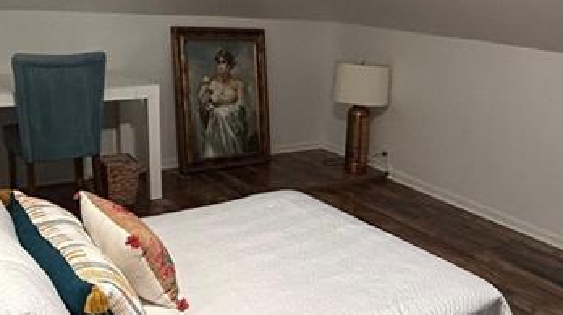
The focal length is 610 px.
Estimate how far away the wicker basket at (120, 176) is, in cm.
349.6
